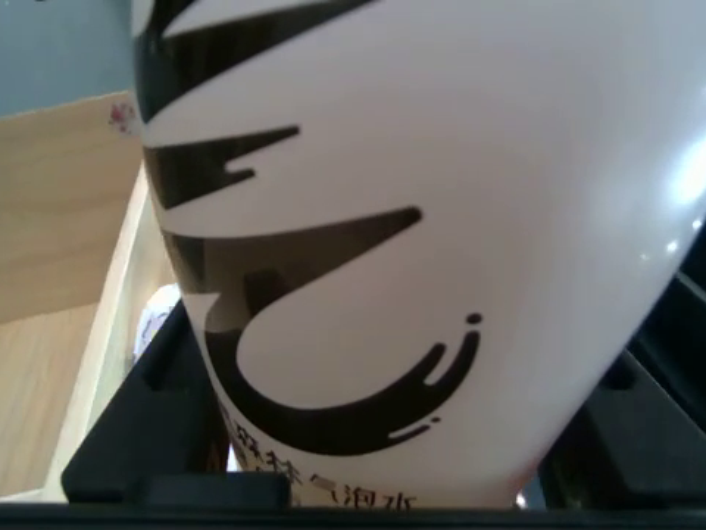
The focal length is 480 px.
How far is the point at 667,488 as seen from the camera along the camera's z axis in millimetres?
66

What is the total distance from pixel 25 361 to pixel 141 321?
2.865ft

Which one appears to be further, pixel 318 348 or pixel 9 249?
pixel 9 249

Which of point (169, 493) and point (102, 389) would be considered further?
point (102, 389)

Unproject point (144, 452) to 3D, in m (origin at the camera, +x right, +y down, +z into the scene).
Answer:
(-0.030, 0.027, 0.068)

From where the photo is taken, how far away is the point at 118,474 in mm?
65

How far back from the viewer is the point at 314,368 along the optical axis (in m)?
0.06

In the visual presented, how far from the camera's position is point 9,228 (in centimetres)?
100.8

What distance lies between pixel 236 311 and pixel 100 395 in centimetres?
30.6

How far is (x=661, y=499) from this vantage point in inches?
2.57

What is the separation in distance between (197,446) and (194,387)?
0.037 ft

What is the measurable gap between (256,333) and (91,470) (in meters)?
0.03

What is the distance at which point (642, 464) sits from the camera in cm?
6.9

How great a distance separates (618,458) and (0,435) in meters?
1.15

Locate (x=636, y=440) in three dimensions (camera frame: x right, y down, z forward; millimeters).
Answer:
(42, 26, 72)

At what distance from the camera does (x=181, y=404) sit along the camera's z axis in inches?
3.01

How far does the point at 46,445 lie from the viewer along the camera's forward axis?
0.87 metres

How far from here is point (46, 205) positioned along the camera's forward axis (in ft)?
3.25

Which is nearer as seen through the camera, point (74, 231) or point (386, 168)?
point (386, 168)

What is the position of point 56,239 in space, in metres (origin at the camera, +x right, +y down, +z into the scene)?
(-0.661, -0.058, 1.041)

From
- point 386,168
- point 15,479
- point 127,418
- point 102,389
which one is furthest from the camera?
point 15,479

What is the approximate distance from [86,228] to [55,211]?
7.0 cm

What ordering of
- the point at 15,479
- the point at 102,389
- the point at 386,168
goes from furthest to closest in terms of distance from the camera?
the point at 15,479 > the point at 102,389 > the point at 386,168
